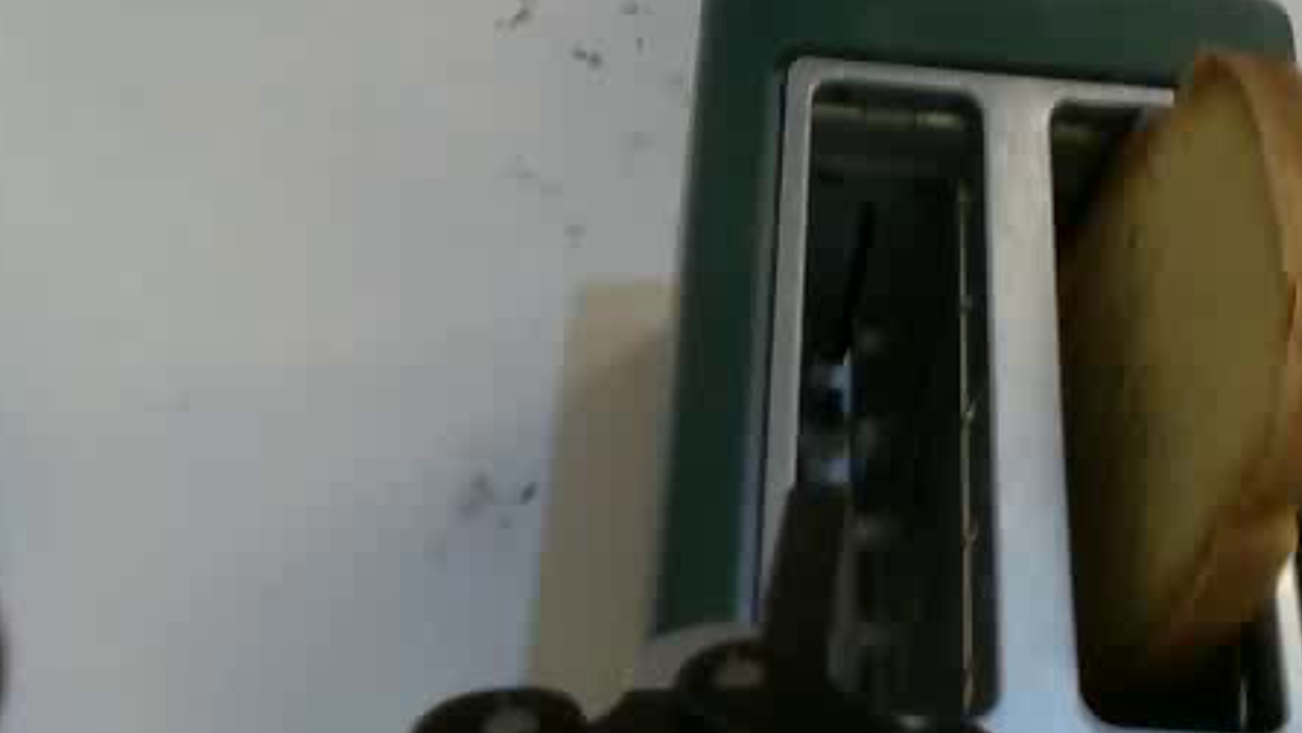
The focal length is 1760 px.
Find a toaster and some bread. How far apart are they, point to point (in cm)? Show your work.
Toaster: at (734, 401), depth ≈ 31.2 cm
Bread: at (1224, 357), depth ≈ 29.4 cm
Gap in the image plane ≈ 8.4 cm
Depth gap = 31.2 − 29.4 = 1.8 cm
Straight-line distance = √(gap in the image plane² + depth gap²) = √(8.4² + 1.8²) = 8.6 cm
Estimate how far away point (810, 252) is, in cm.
39.6
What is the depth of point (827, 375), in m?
0.406
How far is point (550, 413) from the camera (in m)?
0.469
